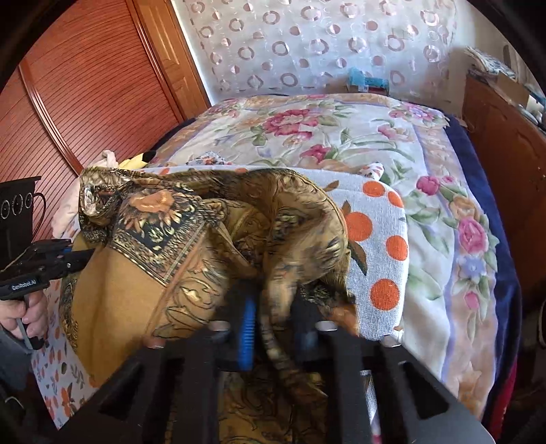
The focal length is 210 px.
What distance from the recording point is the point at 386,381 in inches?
1.96

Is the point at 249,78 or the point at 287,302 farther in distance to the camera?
the point at 249,78

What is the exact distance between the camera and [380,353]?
6.2 centimetres

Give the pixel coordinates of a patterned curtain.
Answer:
(307,44)

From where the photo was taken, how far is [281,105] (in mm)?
966

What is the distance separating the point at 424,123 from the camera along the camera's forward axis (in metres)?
0.653

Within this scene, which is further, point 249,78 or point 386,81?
point 249,78

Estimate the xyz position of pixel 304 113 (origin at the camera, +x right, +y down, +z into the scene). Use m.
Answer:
(0.149, -0.538, 0.841)

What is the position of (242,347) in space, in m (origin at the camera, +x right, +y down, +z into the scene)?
(-0.011, 0.042, 0.068)

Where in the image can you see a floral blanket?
(341, 137)

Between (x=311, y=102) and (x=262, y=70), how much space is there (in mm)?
1017

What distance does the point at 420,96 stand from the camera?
1.083 meters

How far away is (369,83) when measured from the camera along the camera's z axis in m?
1.159

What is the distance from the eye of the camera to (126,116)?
76.7 cm

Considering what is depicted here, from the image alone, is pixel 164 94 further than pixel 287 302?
Yes

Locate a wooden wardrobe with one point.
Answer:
(85, 85)

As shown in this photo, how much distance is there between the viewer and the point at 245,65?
146.9 cm

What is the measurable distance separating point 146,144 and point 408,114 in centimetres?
135.6

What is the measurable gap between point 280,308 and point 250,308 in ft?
0.043

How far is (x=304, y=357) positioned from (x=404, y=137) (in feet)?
2.777
